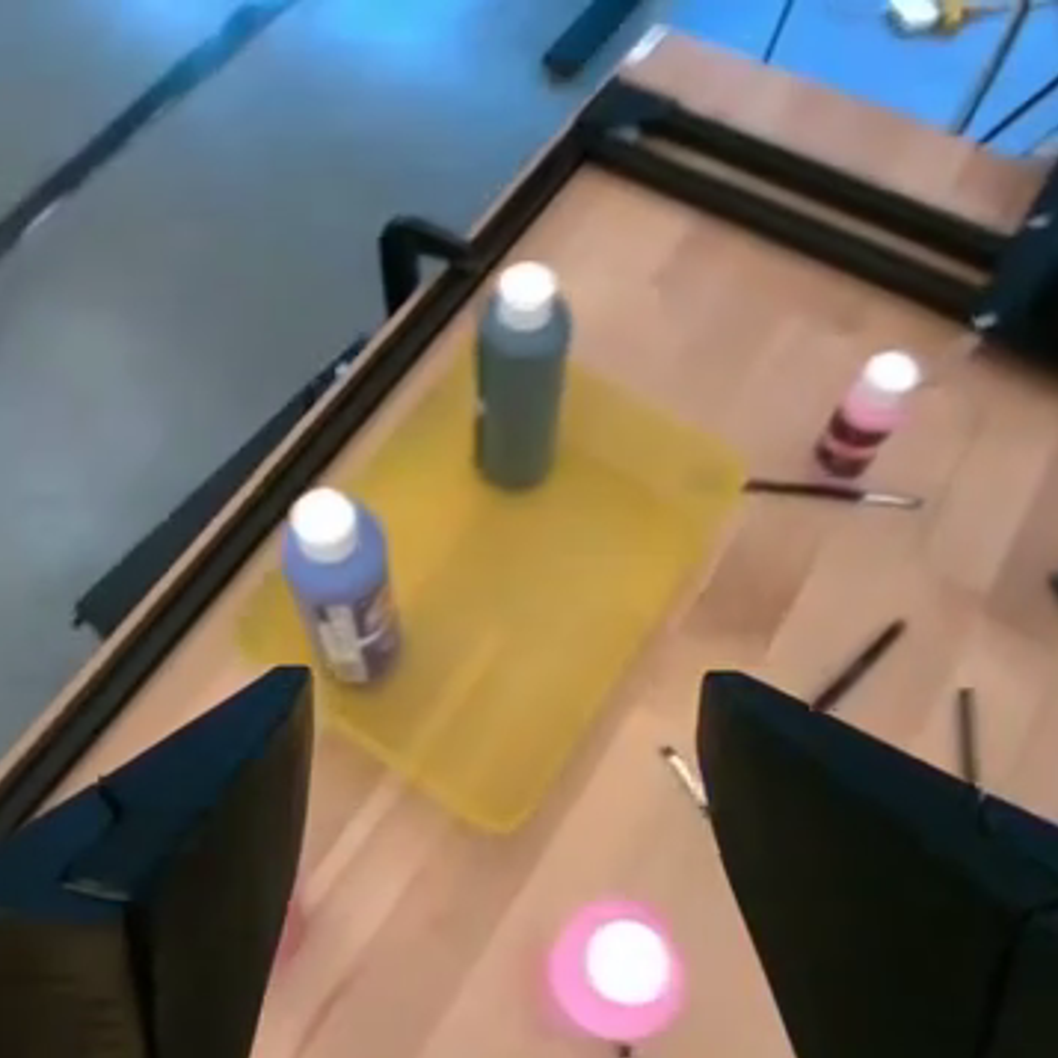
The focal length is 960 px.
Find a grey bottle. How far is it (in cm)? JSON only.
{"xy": [517, 377], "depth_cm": 50.4}
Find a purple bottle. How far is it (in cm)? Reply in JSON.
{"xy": [342, 582], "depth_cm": 43.3}
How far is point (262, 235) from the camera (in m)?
1.898
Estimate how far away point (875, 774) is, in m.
0.078
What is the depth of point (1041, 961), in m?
0.056
